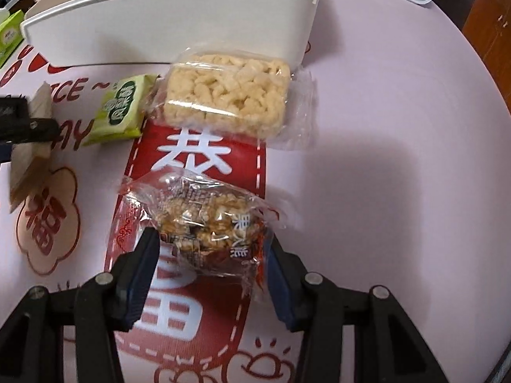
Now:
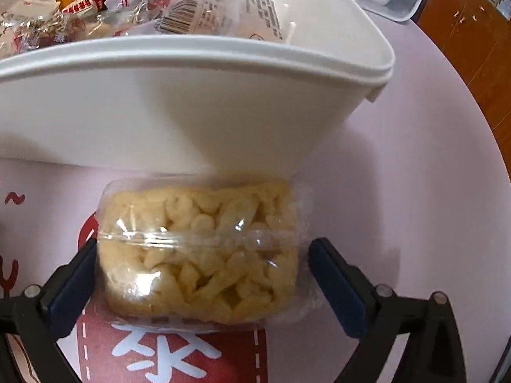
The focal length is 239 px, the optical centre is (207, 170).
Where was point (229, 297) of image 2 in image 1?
[239, 104]
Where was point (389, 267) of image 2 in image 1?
[374, 143]
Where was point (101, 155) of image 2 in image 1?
[174, 46]
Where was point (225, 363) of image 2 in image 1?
[234, 178]
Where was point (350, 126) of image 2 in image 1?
[346, 55]
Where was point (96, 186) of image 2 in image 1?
[165, 72]
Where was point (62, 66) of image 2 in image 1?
out of view
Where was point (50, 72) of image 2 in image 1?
out of view
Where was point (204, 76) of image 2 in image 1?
out of view
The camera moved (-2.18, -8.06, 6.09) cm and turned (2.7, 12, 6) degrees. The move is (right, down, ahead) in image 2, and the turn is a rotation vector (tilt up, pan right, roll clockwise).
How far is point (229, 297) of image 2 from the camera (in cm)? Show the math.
In image 1: (239, 104)
Lens distortion: too large to triangulate
Depth ≈ 7.9 cm
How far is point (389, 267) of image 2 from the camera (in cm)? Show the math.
In image 1: (374, 143)
Lens distortion: too large to triangulate
Depth ≈ 10.2 cm
